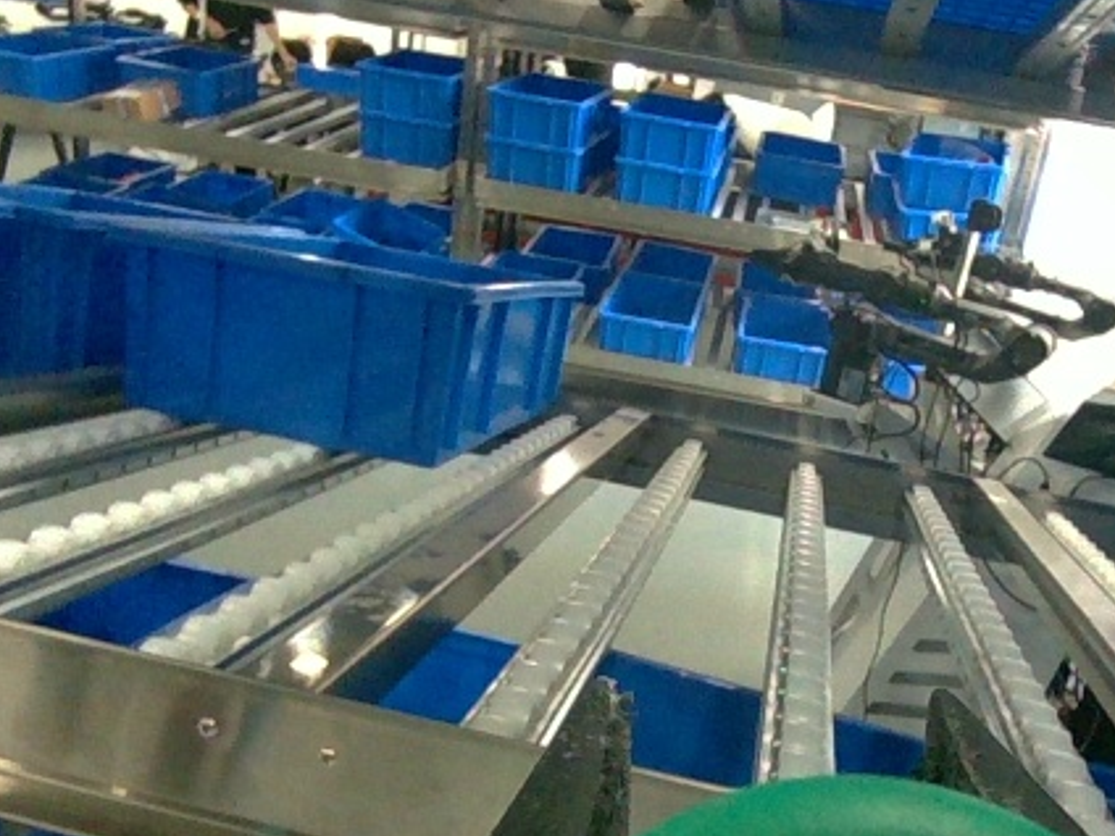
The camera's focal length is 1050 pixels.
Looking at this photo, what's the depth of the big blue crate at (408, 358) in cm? 89.7 centimeters
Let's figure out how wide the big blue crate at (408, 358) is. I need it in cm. 16.5 centimeters
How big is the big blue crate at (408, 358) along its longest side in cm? 43.9 centimeters
